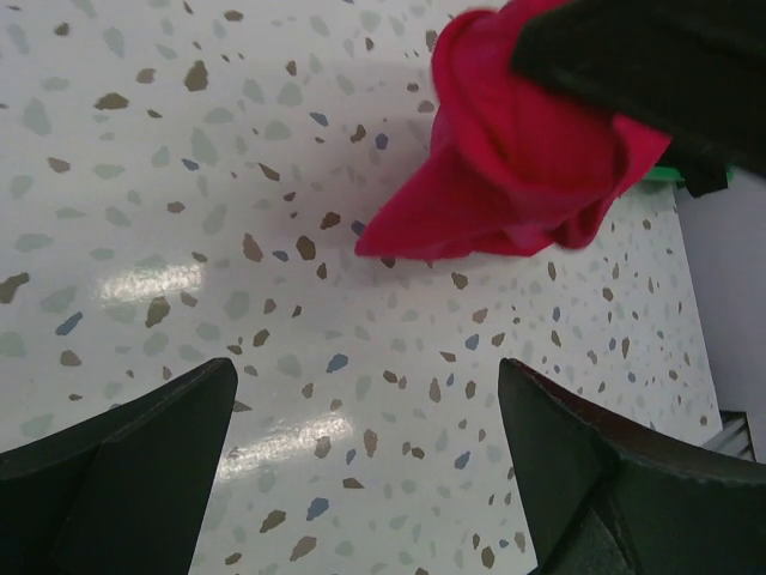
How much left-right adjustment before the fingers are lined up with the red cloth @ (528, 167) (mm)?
Centering the tool tip on the red cloth calls for a sideways translation of 50 millimeters to the right.
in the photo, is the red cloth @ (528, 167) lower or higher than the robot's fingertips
In the photo, the red cloth @ (528, 167) appears higher than the robot's fingertips.
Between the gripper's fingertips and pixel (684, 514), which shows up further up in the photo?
In the photo, the gripper's fingertips appear further up.
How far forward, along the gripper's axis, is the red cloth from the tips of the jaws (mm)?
The remaining forward travel before the fingers are even with the red cloth is 41 millimeters.
